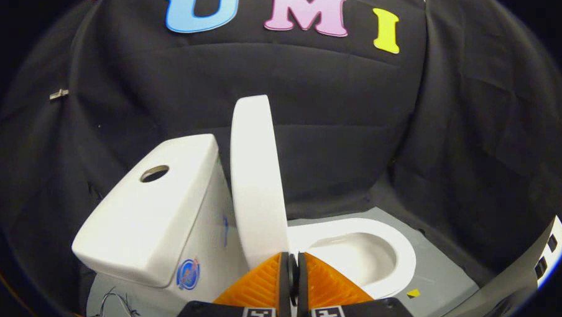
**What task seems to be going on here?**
Probably lifting or lowering a toilet lid

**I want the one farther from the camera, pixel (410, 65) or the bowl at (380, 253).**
pixel (410, 65)

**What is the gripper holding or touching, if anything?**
Nothing clearly held; possibly touching the white lid

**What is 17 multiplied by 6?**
17 multiplied by 6 is 102.

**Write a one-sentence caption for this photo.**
A white model toilet with its lid up stands before a black cloth with colourful letters, with orange gripper fingers in the foreground.

